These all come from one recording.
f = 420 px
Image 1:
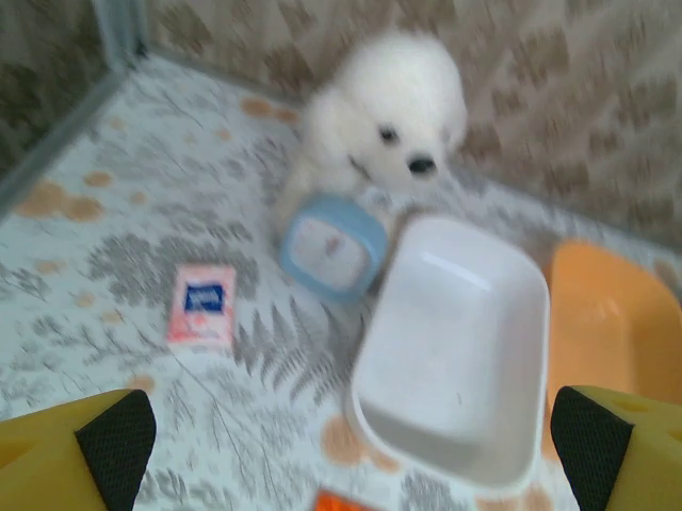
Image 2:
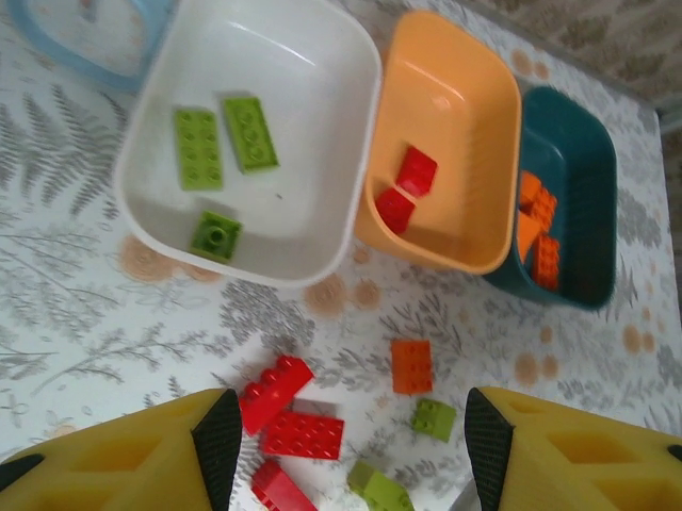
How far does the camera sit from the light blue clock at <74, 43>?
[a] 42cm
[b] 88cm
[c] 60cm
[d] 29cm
d
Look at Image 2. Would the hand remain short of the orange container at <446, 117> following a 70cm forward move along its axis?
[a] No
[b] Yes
a
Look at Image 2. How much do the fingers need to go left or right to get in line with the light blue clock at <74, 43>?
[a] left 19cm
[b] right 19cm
a
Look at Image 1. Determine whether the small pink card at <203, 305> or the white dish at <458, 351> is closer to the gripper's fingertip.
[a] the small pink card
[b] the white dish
a
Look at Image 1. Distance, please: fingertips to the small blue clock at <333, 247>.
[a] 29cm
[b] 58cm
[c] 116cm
a
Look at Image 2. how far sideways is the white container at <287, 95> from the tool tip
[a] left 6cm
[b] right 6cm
a
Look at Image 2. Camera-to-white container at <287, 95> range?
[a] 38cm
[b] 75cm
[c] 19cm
a
